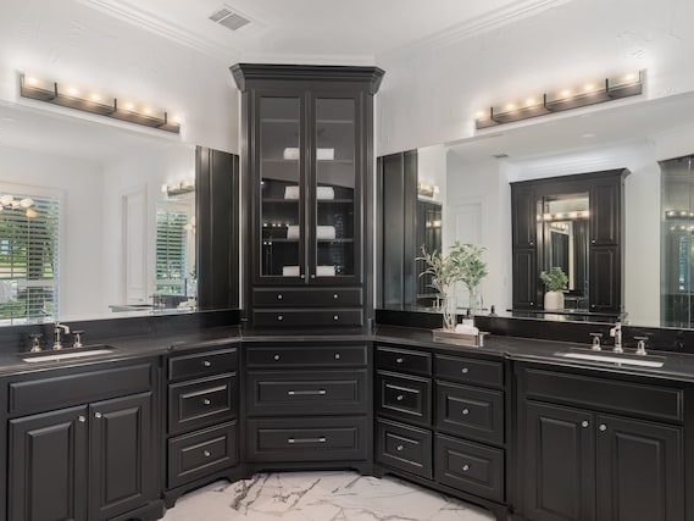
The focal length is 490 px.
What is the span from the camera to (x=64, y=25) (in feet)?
9.06

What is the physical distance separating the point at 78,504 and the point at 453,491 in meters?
1.94

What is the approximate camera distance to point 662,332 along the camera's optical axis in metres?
2.54

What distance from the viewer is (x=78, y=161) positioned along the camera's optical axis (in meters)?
2.88

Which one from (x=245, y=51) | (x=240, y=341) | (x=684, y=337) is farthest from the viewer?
(x=245, y=51)

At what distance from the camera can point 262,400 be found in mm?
3089

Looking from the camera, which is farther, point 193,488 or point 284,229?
point 284,229

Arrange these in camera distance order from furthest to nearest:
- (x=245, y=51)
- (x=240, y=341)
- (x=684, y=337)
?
(x=245, y=51), (x=240, y=341), (x=684, y=337)

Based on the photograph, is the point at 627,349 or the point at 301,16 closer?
the point at 627,349

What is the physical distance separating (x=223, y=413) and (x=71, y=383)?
3.18 ft

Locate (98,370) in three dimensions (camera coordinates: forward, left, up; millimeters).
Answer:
(2354, 1213, -535)

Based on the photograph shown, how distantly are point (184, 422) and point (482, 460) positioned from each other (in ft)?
5.51

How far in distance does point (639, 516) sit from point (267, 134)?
3.03m

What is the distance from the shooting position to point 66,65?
9.12 ft

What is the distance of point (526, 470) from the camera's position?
248 cm

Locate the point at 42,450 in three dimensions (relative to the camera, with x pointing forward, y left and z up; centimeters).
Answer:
(216, 137, -85)

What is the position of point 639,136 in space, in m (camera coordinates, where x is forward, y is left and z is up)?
(2.68, -1.61, 0.68)

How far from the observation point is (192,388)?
281 centimetres

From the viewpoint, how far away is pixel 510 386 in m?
2.56

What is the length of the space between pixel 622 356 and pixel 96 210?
120 inches

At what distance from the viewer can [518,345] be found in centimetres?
275

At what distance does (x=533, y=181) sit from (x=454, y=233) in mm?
616
